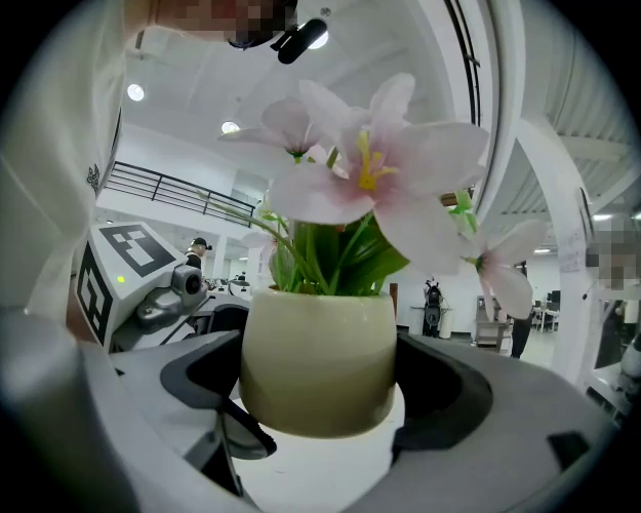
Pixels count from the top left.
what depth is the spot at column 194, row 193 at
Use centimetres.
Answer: In camera coordinates, the spot at column 194, row 193 has a depth of 317.0 cm.
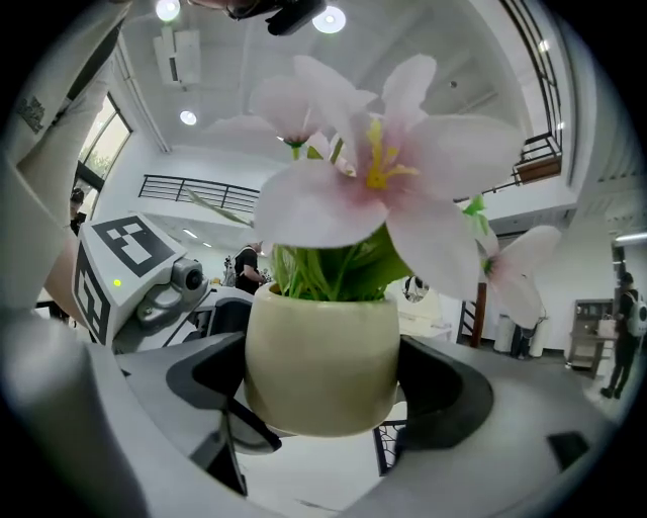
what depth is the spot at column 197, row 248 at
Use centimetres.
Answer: In camera coordinates, the spot at column 197, row 248 has a depth of 589.0 cm.
